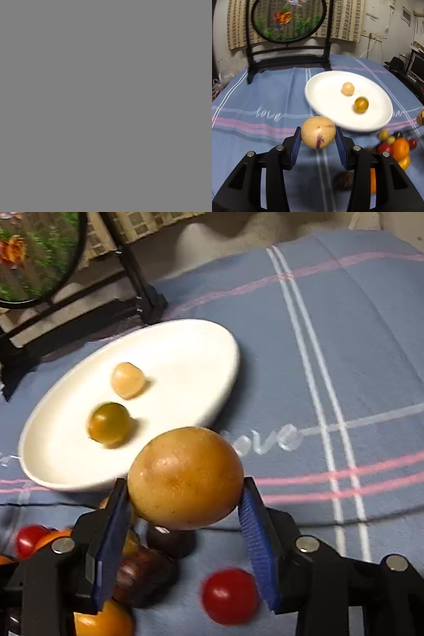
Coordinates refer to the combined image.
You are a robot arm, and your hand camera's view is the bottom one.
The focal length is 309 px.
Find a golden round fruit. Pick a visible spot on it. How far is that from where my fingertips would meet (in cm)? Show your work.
Where the fingertips would meet: pixel (189, 493), depth ≈ 12.9 cm
Golden round fruit: pixel (186, 477), depth ≈ 10.2 cm
Forward = object depth - fingertip depth = 10.2 - 12.9 = -2.7 cm
Right of the fingertips ≈ -0.2 cm
Down from the fingertips ≈ -1.3 cm
Straight-line distance = √(forward² + right² + down²) = √((-2.7)² + (-0.2)² + (-1.3)²) = 3.0 cm
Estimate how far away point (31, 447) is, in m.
0.311
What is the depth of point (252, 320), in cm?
35.4
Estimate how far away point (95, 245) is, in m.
0.912
